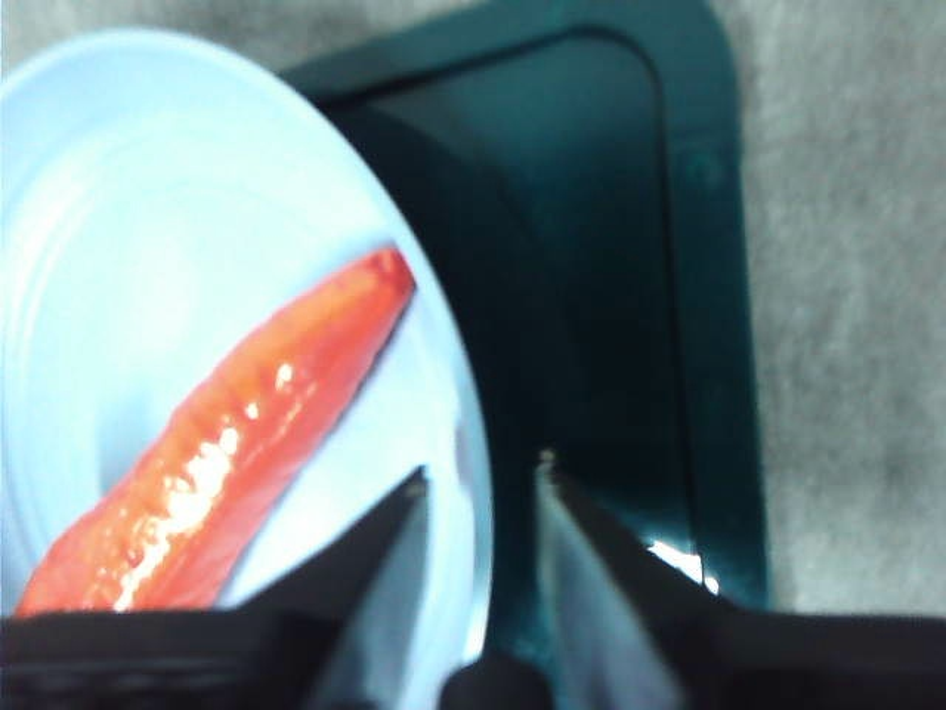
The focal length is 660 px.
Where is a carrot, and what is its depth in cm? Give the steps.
Pixel: (253, 445)
Edges: (179, 405), (278, 496)
Size in the image = sqrt((278 - 179)**2 + (496 - 405)**2) = 134 px
Physical size ~ 3.0 cm
Depth = focal length * physical size / size in the image = 660 * 3.0 / 134 = 14.8 cm
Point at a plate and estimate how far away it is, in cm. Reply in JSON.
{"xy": [150, 222], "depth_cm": 17.9}
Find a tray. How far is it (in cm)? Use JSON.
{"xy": [621, 296], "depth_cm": 13.0}
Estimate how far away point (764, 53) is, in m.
0.118
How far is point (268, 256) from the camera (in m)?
0.162
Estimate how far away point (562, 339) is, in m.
0.137
